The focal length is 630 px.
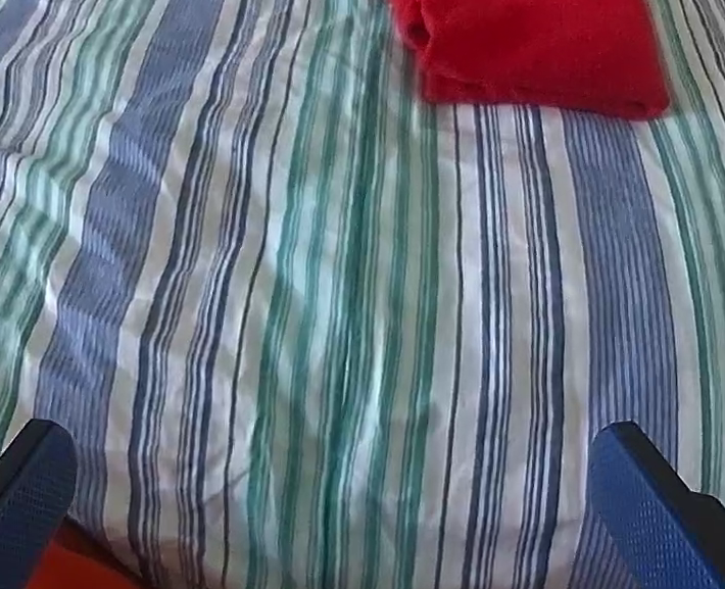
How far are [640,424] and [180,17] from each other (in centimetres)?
45.3

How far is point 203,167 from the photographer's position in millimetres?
401

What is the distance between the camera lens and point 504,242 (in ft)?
1.195

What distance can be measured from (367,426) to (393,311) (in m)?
0.065

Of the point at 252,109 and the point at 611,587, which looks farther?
the point at 252,109

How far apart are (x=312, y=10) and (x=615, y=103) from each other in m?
0.246

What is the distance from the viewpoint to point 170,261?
1.230ft

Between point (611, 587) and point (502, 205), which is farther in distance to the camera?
point (502, 205)

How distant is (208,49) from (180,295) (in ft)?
0.700

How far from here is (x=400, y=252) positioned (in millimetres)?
366

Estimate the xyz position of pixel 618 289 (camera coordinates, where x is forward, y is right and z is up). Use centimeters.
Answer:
(34.4, 14.7, 0.1)

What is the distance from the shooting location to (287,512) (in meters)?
0.322

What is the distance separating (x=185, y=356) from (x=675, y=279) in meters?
0.288

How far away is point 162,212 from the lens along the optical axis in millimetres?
386

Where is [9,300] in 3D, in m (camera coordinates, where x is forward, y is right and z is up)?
(0.366, -0.229, -0.007)

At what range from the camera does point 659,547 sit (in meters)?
0.086

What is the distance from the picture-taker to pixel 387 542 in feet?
1.037

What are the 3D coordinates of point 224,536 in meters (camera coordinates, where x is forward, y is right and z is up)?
(0.325, -0.074, -0.135)

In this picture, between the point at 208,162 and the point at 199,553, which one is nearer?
the point at 199,553

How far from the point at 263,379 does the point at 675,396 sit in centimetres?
22.7

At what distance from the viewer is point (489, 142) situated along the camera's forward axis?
402 millimetres
